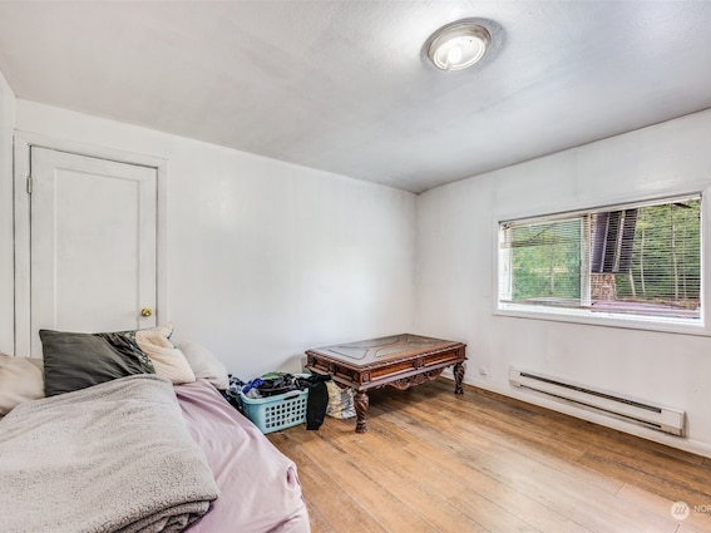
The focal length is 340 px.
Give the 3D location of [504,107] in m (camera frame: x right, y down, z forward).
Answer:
(0.94, -1.00, 2.10)

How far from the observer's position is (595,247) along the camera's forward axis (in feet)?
9.02

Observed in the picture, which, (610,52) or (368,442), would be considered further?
(368,442)

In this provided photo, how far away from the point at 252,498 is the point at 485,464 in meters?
1.60

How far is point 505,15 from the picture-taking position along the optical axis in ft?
4.46

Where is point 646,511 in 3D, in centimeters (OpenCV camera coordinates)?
(145, 122, 164)

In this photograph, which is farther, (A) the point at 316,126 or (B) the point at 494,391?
(B) the point at 494,391

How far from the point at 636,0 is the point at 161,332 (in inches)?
113

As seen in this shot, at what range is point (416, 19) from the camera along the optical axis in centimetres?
138

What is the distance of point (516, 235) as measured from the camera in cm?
330

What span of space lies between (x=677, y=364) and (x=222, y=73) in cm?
337

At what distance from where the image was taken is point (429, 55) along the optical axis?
5.23ft

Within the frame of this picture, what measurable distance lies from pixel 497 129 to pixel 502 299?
1.66 m

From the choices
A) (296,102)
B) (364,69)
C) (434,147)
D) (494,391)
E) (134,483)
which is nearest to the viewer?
(134,483)

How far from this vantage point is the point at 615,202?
254cm

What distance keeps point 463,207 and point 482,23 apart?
238 centimetres

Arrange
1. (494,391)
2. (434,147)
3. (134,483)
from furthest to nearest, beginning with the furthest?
1. (494,391)
2. (434,147)
3. (134,483)

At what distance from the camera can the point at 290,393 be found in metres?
2.52

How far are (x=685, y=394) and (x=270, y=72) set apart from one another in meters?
3.28

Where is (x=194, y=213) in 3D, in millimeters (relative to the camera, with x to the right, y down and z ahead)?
(-1255, -412, 2663)

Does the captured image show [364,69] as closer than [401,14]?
No

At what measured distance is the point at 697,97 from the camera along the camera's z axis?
6.49 feet

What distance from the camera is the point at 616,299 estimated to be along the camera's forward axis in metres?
2.62
